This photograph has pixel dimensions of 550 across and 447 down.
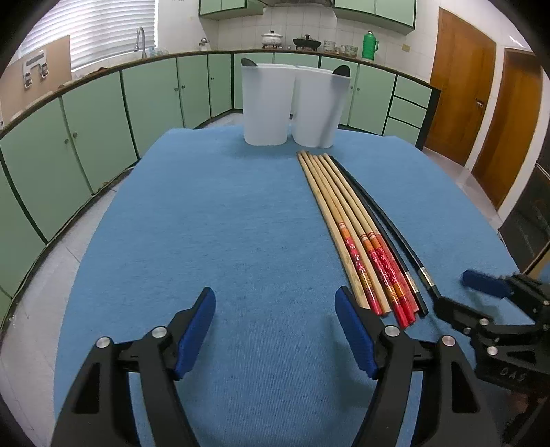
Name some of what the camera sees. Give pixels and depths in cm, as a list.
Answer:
- chopsticks [358,234]: 18.2 cm
- blue mat [223,224]: 18.4 cm
- outer black stick [388,224]: 19.3 cm

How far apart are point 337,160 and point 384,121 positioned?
1.931m

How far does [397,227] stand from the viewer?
19.3cm

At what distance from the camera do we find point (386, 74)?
1286 millimetres

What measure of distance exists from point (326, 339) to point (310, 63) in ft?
7.173

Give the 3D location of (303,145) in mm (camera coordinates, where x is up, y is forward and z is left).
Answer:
(136, 305, -44)

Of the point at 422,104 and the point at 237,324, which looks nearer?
the point at 237,324

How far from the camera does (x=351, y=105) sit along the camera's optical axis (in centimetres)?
165.9

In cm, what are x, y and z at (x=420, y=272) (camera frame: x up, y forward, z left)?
(-3.4, 15.4, -13.0)

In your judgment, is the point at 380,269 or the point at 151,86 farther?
the point at 151,86

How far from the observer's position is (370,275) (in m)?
0.148

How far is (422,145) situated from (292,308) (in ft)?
7.528

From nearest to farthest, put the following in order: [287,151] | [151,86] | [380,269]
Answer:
[380,269]
[287,151]
[151,86]

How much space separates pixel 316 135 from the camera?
0.287 meters

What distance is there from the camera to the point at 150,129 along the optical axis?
46.40 inches

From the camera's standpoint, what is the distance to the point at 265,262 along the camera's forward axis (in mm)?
159

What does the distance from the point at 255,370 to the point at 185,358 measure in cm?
5.6

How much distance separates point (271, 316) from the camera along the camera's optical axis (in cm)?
13.0
